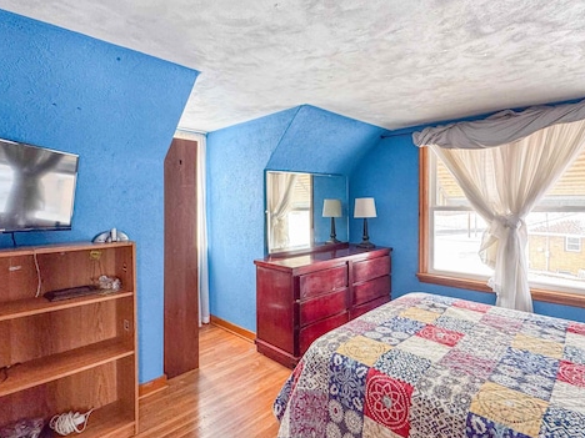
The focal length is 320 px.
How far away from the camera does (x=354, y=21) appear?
145cm

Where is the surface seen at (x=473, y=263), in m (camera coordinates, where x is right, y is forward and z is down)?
(1.87, 3.37, 0.44)

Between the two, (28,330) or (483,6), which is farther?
(28,330)

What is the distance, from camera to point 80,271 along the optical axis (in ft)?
6.90

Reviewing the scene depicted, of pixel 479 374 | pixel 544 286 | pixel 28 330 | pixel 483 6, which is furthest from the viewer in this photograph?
pixel 544 286

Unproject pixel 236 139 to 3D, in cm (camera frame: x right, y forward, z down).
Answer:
(-59, 338, -87)

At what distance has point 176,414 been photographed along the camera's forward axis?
91.6 inches

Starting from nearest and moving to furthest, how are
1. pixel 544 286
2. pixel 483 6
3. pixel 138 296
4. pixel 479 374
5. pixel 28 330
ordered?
pixel 483 6 → pixel 479 374 → pixel 28 330 → pixel 138 296 → pixel 544 286

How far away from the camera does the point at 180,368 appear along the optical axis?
282cm

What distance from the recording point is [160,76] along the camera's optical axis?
1.96m

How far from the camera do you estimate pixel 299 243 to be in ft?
11.9

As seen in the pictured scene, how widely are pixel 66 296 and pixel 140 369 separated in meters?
0.95

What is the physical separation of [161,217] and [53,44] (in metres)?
1.30

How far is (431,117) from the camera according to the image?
10.5 ft

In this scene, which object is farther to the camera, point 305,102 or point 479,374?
point 305,102

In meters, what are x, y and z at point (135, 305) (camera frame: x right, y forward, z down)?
(-0.97, 2.08, 0.52)

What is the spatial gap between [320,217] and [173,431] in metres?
2.37

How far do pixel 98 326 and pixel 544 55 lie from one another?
325cm

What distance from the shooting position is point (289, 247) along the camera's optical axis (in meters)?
3.51

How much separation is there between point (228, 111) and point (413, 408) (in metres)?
2.56

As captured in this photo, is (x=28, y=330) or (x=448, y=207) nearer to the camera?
(x=28, y=330)

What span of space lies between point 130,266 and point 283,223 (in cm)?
168

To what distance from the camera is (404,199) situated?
12.0ft
